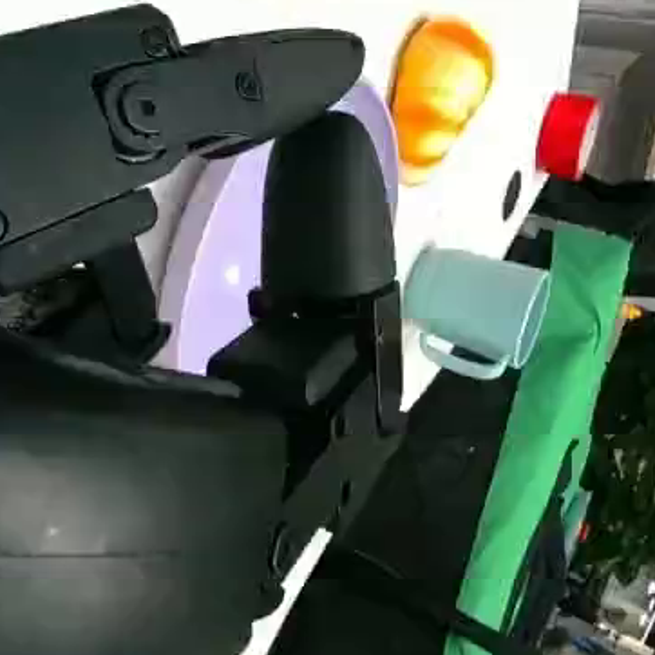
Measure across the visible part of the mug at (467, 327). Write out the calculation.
True size ≈ 9.1 cm
Edges: (458, 371), (484, 256)
Size in the image = √((484 - 458)² + (371 - 256)²) = 118 px
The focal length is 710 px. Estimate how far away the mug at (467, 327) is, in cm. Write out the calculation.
Distance from the camera = focal length × true size / size in the image = 710 × 9.1 / 118 = 54.8 cm
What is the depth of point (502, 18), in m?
0.565
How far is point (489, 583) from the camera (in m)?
0.847
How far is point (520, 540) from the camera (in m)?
0.908
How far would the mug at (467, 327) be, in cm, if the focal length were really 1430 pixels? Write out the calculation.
Distance from the camera = focal length × true size / size in the image = 1430 × 9.1 / 118 = 110.3 cm
